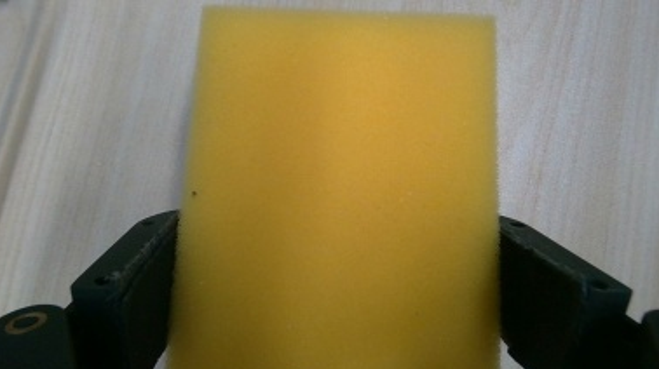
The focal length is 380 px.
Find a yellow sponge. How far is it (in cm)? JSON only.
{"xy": [335, 296], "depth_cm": 7.3}
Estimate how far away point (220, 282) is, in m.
0.07
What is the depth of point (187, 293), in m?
0.08
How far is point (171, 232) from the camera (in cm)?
8.4
